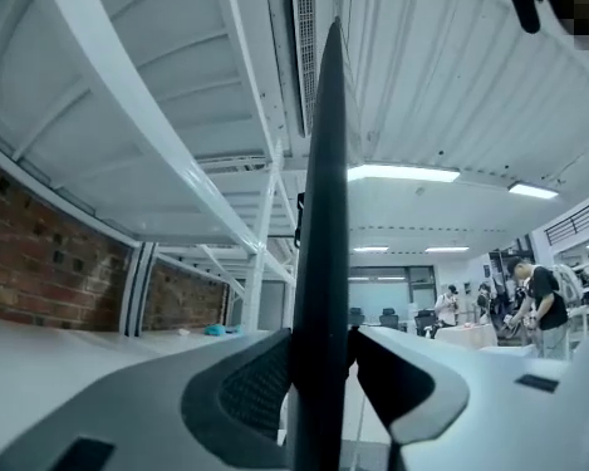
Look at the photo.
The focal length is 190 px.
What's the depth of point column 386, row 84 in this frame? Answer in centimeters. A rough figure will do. 120 cm.
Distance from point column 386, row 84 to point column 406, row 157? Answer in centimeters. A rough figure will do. 97 cm.
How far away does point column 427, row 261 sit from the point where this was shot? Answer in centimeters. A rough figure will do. 439 cm.
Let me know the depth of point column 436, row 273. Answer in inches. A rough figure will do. 173 in.
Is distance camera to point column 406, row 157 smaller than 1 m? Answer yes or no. No.
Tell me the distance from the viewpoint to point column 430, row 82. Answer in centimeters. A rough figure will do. 106 cm.
